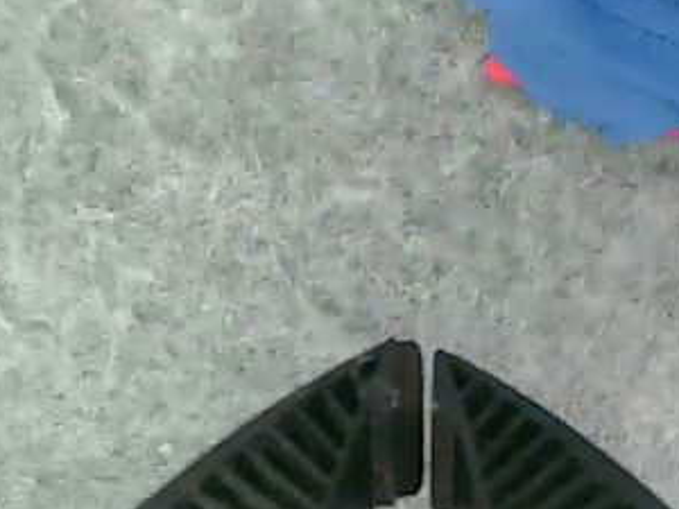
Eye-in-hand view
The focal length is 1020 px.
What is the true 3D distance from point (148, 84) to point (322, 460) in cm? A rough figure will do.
14
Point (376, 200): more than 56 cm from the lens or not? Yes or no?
no
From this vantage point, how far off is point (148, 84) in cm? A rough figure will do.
23
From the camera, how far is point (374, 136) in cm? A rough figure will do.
23
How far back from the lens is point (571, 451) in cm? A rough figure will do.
11
